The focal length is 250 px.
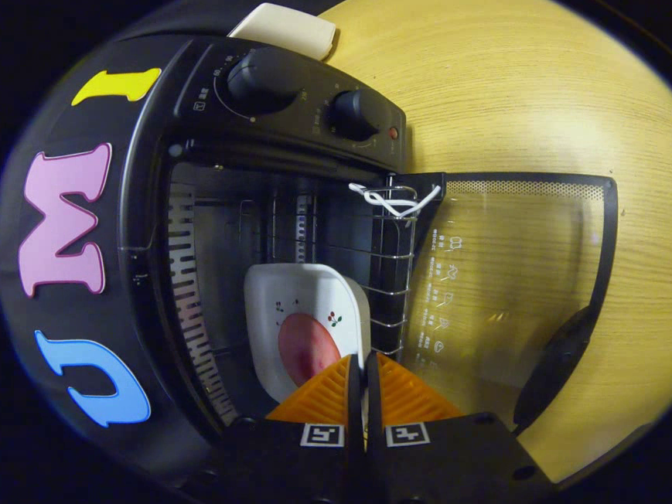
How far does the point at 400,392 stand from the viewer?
95mm

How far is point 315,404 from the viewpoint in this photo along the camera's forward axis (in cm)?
8.9

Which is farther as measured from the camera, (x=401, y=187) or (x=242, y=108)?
(x=401, y=187)

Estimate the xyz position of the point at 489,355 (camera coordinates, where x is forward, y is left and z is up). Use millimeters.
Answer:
(161, -121, -98)

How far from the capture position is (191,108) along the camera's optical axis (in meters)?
0.073

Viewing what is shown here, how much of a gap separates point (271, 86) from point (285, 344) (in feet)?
0.714

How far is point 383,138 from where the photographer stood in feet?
0.522

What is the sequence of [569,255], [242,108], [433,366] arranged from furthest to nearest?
[433,366] > [569,255] > [242,108]

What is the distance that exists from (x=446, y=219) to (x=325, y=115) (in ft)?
0.411

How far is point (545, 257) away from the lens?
13.0cm

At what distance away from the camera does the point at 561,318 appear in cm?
12.1

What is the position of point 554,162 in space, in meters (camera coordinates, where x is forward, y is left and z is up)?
(0.118, -0.150, 0.075)

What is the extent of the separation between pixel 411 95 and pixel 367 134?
0.116 m

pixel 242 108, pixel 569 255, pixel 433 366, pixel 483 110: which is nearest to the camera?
pixel 242 108

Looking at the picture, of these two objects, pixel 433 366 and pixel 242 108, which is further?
pixel 433 366

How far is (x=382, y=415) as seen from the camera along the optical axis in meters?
0.076

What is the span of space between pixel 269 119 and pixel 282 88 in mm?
18

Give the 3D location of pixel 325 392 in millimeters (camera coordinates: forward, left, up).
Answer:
(100, 7, -74)

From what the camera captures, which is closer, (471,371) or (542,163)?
(542,163)

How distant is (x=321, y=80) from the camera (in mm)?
113

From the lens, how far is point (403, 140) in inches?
6.92

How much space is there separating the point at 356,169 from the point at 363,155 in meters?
0.012

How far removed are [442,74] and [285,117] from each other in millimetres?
173
